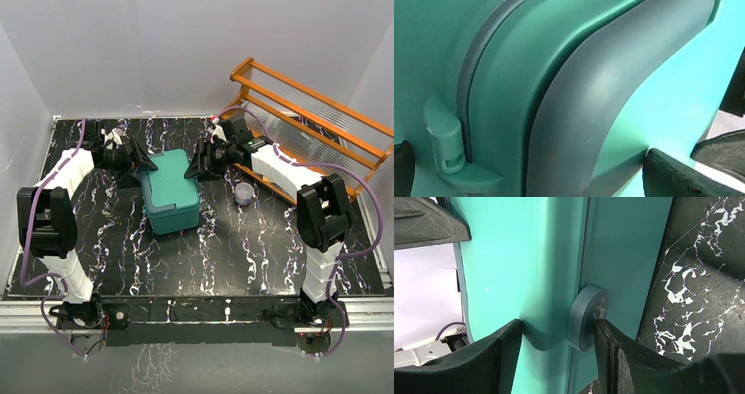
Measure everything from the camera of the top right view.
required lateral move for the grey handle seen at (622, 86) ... Right.
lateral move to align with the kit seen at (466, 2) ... 15 mm left.
